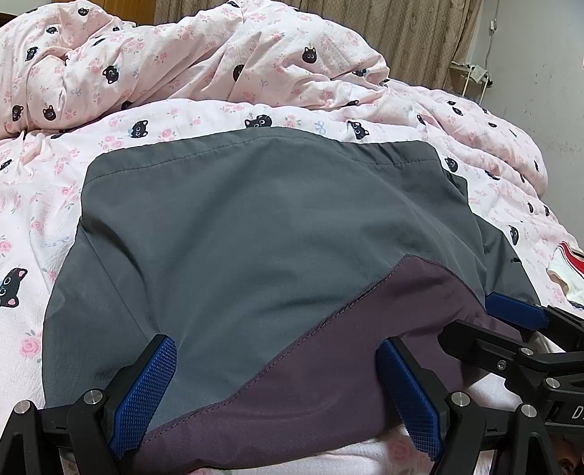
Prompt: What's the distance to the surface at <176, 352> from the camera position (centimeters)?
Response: around 10 cm

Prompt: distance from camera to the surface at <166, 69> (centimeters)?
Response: around 33 cm

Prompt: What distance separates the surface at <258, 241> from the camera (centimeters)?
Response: around 12 cm

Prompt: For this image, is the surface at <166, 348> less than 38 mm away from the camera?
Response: no

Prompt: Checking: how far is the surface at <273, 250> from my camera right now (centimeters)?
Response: around 12 cm

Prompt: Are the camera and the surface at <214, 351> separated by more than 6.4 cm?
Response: yes

